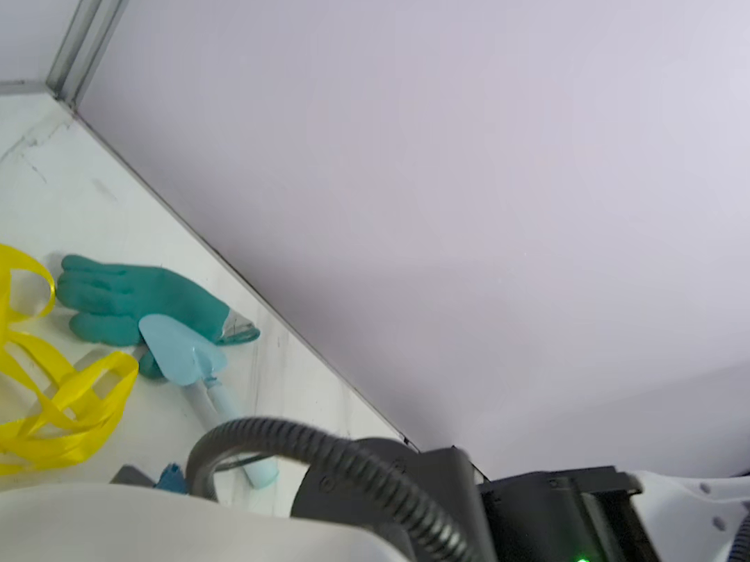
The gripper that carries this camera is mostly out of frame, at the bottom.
Tell me which way, left or right, the TCP should go for the pale blue trowel seen at column 190, row 353.
left

How far must the end effector move forward until its tips are level with the pale blue trowel seen at column 190, row 353?
around 12.7 inches

